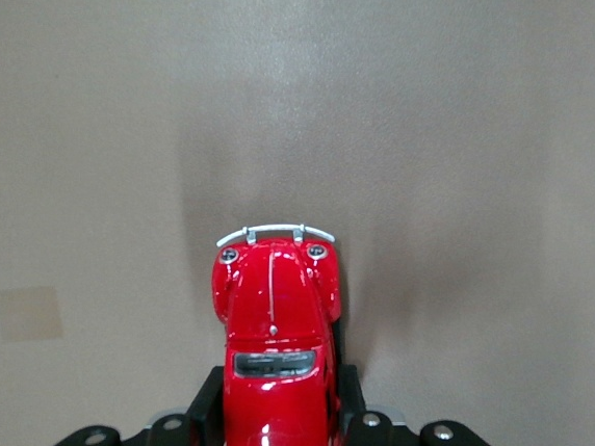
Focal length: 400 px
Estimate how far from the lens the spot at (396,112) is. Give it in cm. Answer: around 14.7 centimeters
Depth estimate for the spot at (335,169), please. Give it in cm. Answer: around 15.2 centimeters
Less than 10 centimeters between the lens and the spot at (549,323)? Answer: no
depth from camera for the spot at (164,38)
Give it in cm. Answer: around 15.6 centimeters
